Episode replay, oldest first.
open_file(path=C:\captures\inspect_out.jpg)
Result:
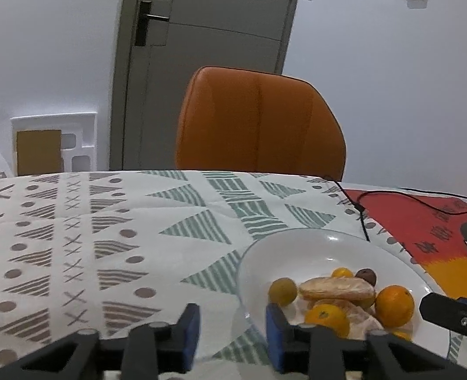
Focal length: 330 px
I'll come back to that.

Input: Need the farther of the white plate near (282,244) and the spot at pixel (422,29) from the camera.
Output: spot at pixel (422,29)
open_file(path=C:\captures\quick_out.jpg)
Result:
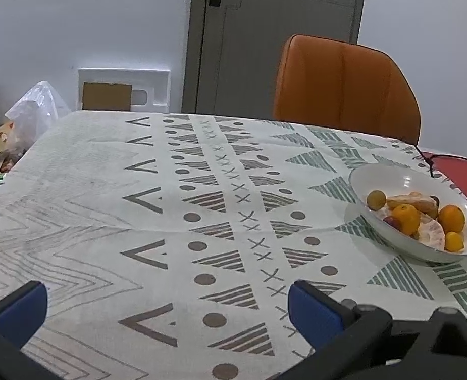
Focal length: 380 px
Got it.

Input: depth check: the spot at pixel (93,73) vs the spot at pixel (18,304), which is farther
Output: spot at pixel (93,73)
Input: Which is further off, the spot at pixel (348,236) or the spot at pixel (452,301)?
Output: spot at pixel (348,236)
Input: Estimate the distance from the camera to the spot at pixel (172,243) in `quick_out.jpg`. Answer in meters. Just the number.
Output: 0.356
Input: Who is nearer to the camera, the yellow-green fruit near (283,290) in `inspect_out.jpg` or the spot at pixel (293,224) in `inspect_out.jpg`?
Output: yellow-green fruit near (283,290) in `inspect_out.jpg`
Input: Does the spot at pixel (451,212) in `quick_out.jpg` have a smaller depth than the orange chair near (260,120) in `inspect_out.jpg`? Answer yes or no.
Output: Yes.
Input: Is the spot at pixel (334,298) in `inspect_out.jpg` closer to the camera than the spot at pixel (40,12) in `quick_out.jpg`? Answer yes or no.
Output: Yes.
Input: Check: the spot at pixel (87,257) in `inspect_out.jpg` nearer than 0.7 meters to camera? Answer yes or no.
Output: Yes.
